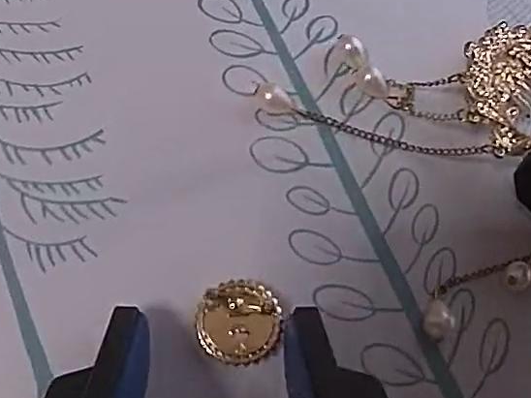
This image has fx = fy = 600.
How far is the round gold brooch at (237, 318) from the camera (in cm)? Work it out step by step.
True size ≈ 2.0 cm
Edge pixels: (233, 365), (241, 279)
Apparent size = √((241 − 233)² + (365 − 279)²) = 86 px
Distance from the camera = focal length × true size ÷ apparent size = 600 × 2.0 ÷ 86 = 14.0 cm
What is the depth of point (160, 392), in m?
0.125
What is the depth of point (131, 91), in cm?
15.2
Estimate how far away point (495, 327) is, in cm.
13.4
